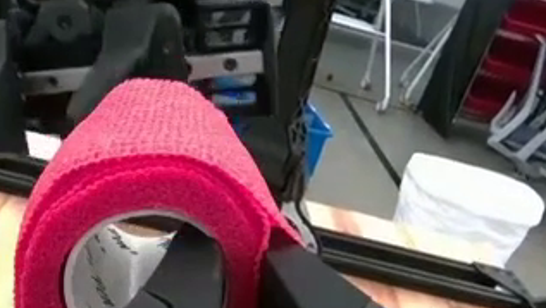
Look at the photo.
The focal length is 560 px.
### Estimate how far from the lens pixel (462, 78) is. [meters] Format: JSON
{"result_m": 4.409}

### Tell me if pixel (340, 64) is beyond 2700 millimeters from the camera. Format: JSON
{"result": true}

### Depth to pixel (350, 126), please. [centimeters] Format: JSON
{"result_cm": 416.8}

